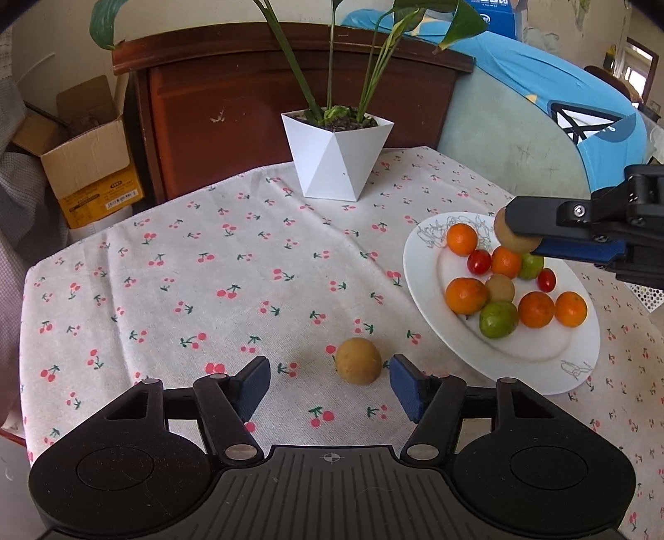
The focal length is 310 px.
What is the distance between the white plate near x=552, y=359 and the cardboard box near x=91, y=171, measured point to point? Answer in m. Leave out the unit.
0.537
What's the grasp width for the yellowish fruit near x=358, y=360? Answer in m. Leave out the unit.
0.026
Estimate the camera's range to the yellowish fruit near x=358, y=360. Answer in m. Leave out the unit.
0.169
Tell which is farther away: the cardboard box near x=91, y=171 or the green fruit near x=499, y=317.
cardboard box
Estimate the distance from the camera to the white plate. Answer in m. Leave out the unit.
0.194
